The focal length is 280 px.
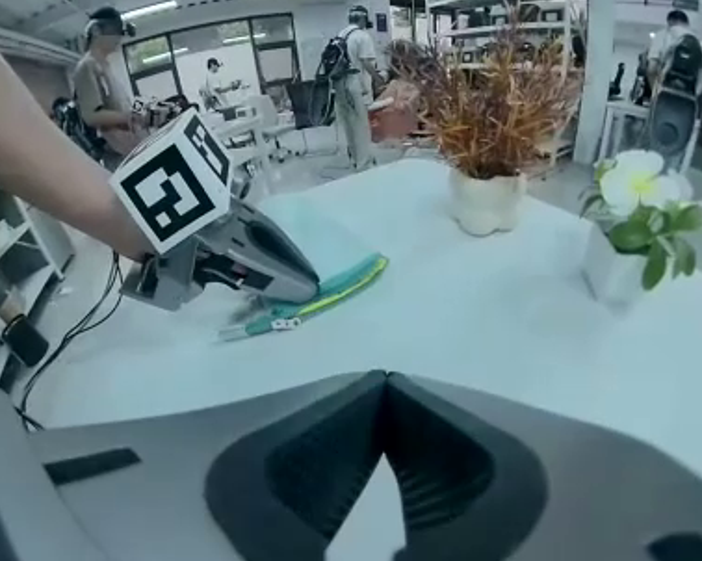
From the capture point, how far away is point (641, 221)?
153 millimetres

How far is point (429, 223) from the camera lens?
389mm

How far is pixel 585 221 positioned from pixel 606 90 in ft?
9.702

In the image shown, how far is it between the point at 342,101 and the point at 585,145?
259.7 cm

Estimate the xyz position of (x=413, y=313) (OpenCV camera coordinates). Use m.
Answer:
(0.060, 0.032, 0.271)

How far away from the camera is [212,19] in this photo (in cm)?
327.9

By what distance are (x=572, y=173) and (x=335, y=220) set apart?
2.790 meters

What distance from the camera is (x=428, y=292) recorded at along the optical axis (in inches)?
11.33

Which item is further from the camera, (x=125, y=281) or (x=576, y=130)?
(x=576, y=130)

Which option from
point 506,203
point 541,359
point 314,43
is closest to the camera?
point 541,359

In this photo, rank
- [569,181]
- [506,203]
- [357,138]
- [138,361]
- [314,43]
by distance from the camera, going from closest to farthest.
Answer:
1. [138,361]
2. [506,203]
3. [569,181]
4. [357,138]
5. [314,43]

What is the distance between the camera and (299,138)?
3741mm

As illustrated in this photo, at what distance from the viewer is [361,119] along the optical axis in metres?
2.518

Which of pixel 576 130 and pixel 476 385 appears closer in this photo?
pixel 476 385

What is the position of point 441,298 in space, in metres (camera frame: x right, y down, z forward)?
(0.091, 0.019, 0.278)

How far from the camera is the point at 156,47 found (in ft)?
10.665

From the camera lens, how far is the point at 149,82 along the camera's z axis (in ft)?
11.391

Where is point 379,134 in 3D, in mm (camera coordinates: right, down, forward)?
(275, -1503, 2657)

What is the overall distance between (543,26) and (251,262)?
10.597ft

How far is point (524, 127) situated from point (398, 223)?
219 mm

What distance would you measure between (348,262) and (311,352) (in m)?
0.122

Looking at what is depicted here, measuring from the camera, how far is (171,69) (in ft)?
11.521

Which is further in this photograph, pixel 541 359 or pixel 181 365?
pixel 181 365
